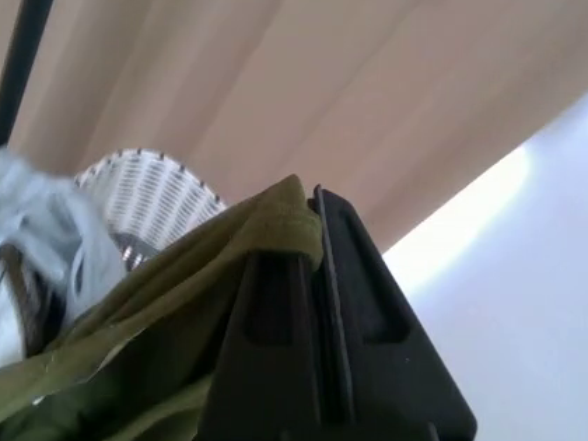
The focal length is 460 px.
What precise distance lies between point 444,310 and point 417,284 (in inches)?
3.07

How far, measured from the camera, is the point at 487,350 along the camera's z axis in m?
0.786

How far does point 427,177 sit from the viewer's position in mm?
866

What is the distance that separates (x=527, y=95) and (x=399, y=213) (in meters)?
0.303

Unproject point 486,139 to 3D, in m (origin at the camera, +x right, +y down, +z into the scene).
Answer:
(0.331, -0.141, 0.806)

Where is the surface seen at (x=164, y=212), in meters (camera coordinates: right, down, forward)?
(-0.178, -0.012, 0.618)

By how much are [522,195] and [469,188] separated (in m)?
0.097

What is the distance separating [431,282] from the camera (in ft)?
2.959

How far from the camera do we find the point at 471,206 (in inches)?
33.91

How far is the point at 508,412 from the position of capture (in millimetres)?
738

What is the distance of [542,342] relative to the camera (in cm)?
73.4

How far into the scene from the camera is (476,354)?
79.7 cm

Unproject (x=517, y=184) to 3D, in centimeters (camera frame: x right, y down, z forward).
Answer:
(38.7, -6.4, 81.2)

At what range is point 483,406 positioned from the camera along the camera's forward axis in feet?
2.528

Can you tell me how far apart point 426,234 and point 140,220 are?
1.833ft

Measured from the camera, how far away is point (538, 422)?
2.354 feet
